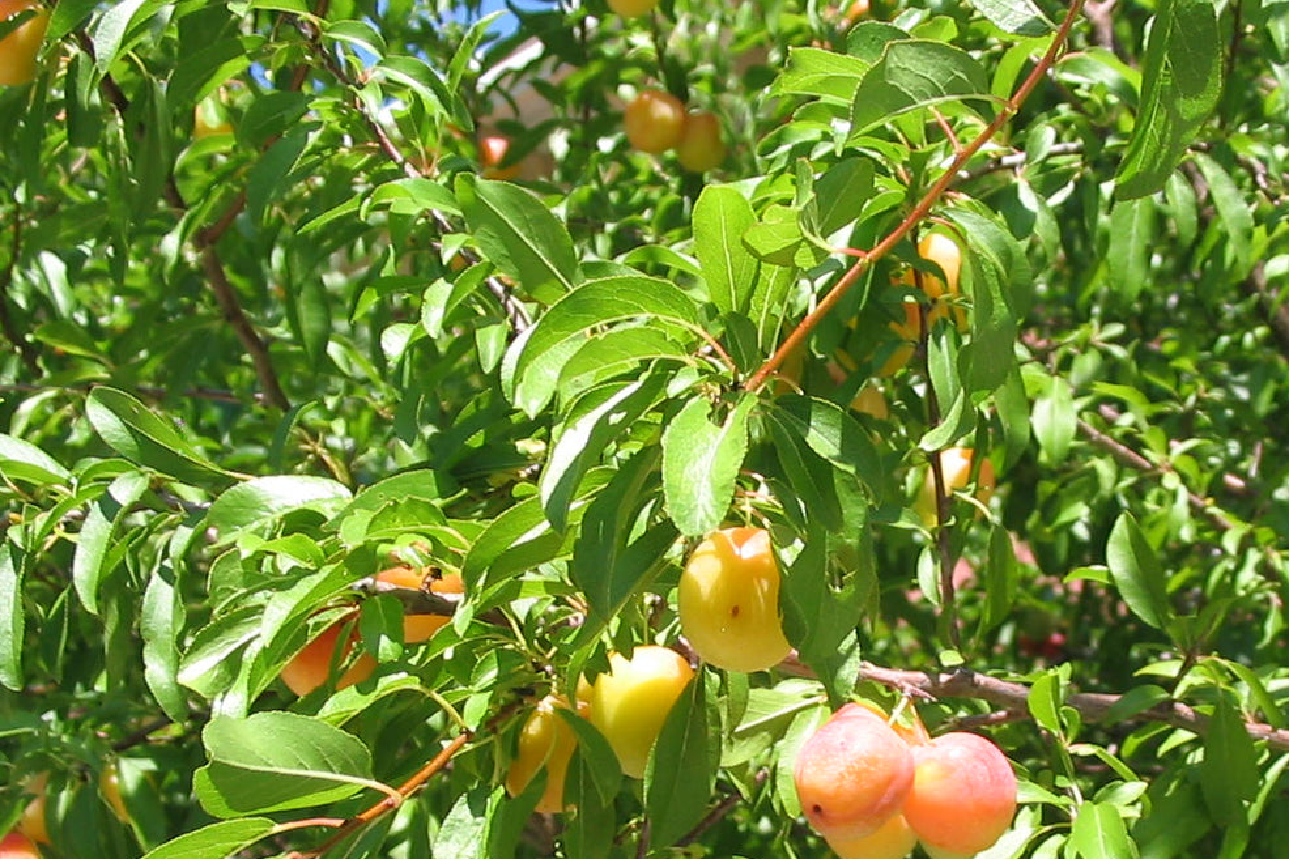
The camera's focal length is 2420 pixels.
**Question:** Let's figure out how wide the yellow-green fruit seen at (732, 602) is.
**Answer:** 0.031 m

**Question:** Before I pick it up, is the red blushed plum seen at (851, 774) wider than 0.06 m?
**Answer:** no

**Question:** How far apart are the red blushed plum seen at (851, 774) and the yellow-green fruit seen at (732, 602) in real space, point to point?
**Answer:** 0.075 m

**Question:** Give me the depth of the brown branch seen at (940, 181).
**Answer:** 0.716 m

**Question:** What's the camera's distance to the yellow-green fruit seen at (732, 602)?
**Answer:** 0.738 m

